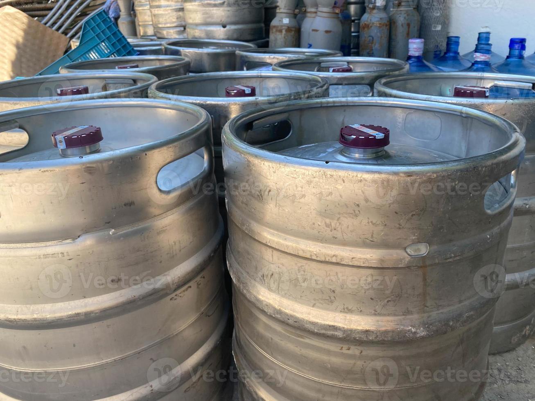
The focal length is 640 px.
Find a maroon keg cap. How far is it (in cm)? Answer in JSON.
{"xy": [364, 136], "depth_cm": 92.4}
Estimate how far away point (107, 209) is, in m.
0.87
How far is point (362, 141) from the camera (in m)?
0.92
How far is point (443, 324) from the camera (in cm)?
84.8
